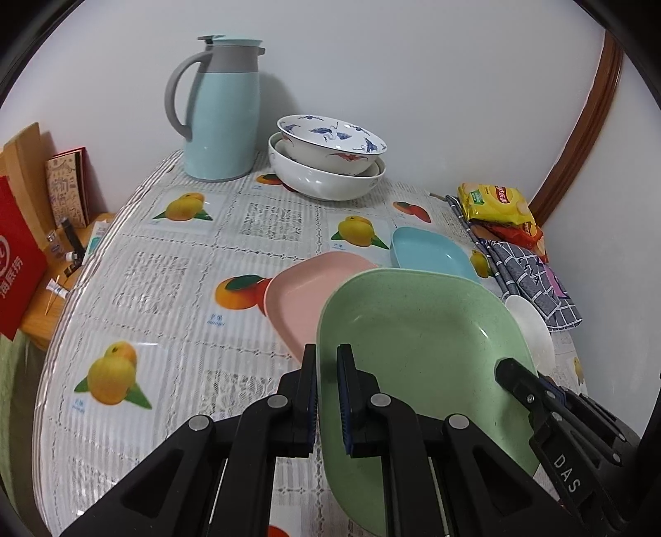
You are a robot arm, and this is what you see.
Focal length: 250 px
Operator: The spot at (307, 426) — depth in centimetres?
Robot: around 7.1cm
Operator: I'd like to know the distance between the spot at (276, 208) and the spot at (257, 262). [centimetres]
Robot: around 10.6cm
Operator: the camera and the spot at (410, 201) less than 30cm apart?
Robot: nope
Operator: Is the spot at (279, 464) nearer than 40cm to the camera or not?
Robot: yep
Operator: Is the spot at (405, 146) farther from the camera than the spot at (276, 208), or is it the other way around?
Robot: the spot at (405, 146)
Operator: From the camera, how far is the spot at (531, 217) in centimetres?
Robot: around 41.1cm
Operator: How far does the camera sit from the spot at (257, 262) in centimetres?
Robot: around 27.7cm
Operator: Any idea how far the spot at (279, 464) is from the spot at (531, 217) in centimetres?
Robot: around 62.7cm
